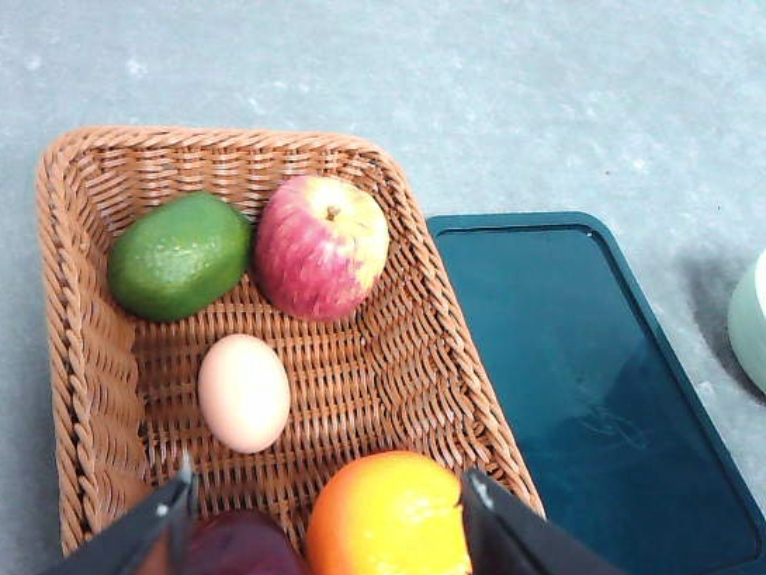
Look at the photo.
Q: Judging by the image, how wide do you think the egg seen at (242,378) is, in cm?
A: about 4.3 centimetres
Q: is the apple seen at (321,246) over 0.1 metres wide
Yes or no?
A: no
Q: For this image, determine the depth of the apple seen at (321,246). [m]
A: about 0.315 metres
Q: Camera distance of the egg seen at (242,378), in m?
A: about 0.300 metres
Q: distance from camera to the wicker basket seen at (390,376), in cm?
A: about 35.7 centimetres
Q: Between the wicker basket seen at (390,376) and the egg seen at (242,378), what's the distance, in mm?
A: about 94 millimetres
